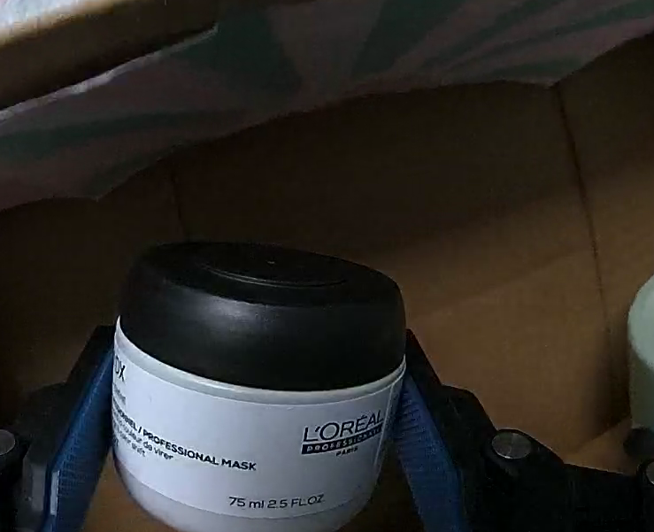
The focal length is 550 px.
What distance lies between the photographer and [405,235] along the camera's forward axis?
0.166 meters

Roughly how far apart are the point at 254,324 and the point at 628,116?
18.0 cm

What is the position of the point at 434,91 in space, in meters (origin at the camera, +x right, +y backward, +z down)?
(0.035, -0.166, -0.055)

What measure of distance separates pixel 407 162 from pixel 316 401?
0.101 meters

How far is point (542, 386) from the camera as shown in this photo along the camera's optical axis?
0.184 meters

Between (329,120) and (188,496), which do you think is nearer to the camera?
(188,496)

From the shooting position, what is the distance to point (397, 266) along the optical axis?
0.545 ft

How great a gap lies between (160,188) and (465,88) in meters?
0.102

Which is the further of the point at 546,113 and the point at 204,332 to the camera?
the point at 546,113

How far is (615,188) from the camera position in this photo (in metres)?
0.186

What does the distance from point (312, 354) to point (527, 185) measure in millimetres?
124

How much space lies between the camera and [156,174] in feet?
0.483

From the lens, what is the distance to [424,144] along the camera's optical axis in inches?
6.52

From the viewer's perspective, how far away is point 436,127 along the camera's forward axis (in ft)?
0.545

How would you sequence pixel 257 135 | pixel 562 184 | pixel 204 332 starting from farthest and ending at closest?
pixel 562 184, pixel 257 135, pixel 204 332

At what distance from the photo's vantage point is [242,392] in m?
0.080

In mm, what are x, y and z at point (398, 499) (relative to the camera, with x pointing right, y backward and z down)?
(27, -180, 82)

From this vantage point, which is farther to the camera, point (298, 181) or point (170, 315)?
point (298, 181)

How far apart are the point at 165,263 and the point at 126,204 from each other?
2.44 inches

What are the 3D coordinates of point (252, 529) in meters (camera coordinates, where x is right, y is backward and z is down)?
(-0.011, -0.085, 0.046)

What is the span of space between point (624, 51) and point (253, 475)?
0.204m

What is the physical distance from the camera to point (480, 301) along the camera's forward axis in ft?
0.573

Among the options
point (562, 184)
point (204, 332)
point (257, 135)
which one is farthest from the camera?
point (562, 184)
